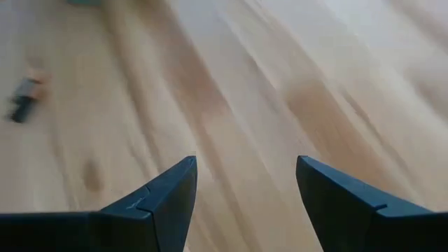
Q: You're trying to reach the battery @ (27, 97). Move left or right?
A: Left
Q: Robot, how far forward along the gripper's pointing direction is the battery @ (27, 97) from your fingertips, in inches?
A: Roughly 6.1 inches
